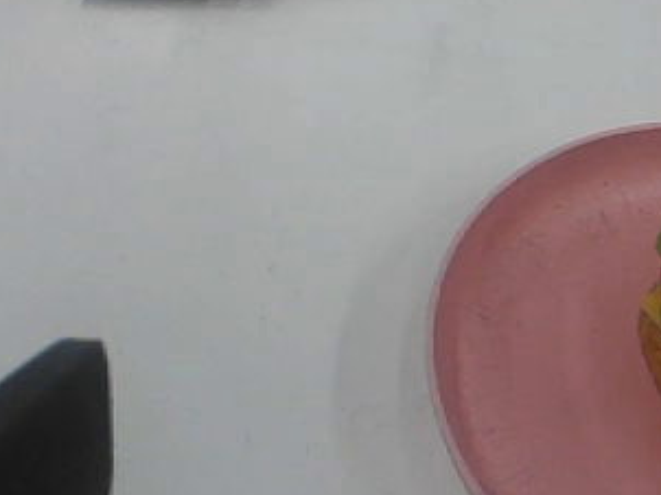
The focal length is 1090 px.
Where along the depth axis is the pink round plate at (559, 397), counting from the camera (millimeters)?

About 373 mm.

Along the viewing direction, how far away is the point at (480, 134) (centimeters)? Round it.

About 47 cm.

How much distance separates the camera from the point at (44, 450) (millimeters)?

About 100 mm.

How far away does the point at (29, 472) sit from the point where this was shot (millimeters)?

About 96 mm.

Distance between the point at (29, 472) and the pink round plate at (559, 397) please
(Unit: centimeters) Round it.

About 30 cm.

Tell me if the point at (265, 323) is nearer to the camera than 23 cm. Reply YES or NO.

NO.

